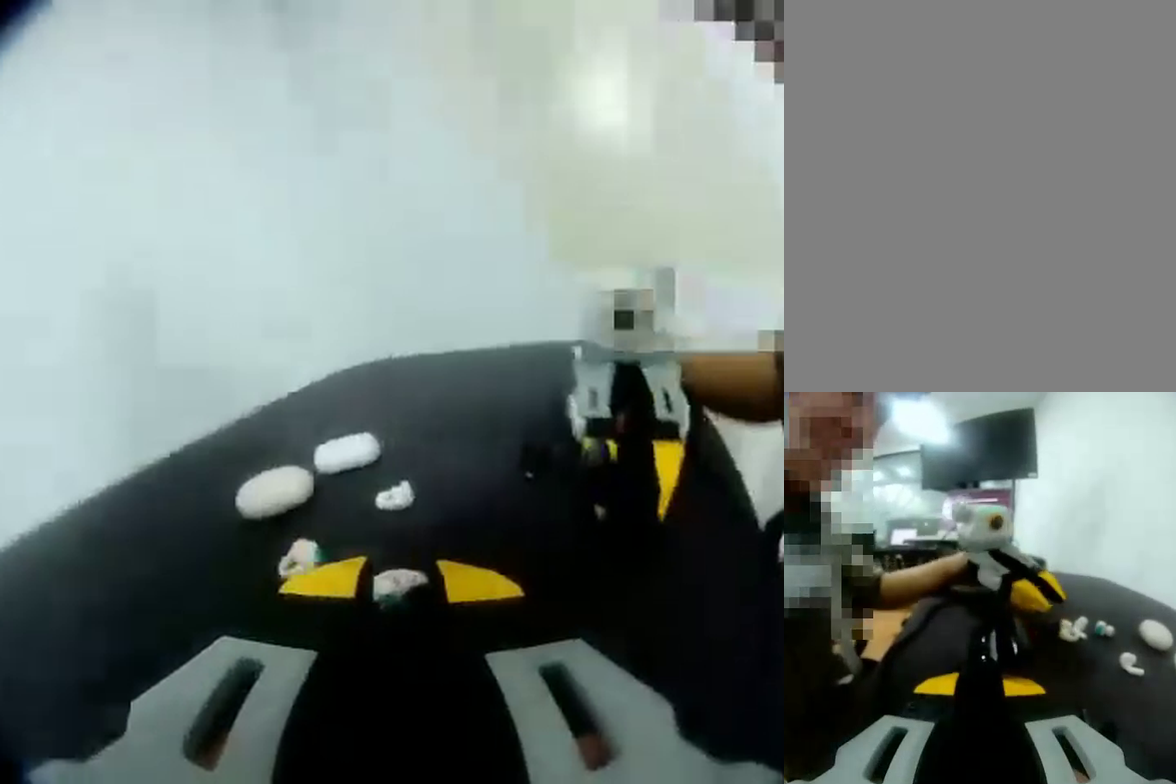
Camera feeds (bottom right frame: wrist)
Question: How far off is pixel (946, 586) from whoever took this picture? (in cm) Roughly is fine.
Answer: I'd estimate 32 cm.

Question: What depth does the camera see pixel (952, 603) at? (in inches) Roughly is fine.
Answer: Its depth is about 11 in.

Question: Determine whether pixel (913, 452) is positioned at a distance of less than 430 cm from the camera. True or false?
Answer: true

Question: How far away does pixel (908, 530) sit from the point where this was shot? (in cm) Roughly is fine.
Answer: It's roughly 240 cm from the lens.

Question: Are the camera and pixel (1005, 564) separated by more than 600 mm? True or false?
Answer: false

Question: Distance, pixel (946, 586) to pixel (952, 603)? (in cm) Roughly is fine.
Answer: Estimated: 5 cm.

